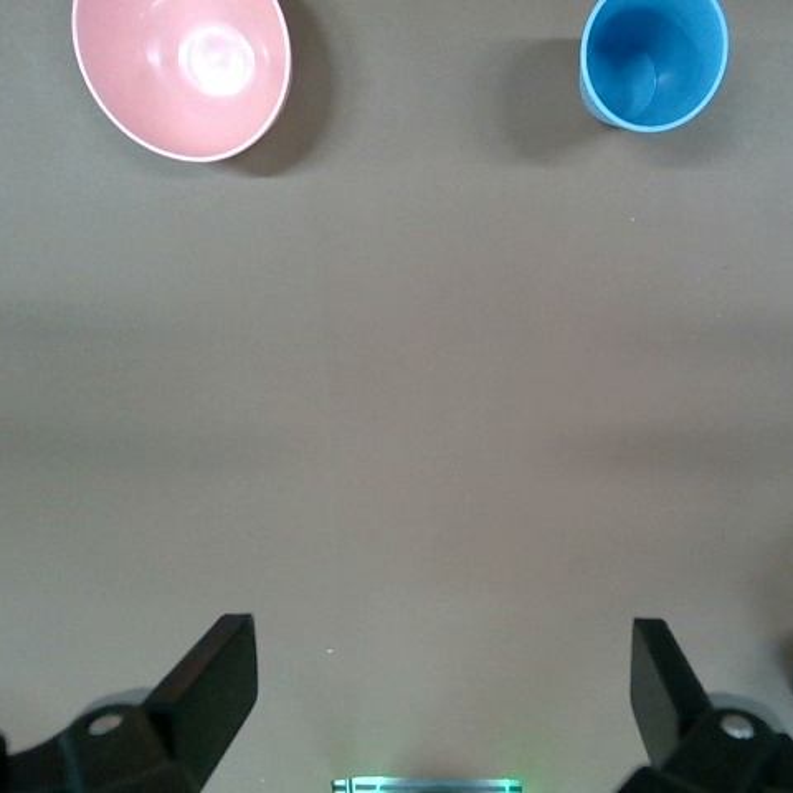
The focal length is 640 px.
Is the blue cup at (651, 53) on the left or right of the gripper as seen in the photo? Right.
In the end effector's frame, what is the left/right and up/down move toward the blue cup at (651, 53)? 12.4 centimetres right; 26.6 centimetres up.
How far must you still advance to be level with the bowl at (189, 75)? Around 31.1 centimetres.
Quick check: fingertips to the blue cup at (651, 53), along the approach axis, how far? Around 30.9 centimetres.
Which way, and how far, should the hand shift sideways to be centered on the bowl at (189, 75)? 19.8 centimetres left.
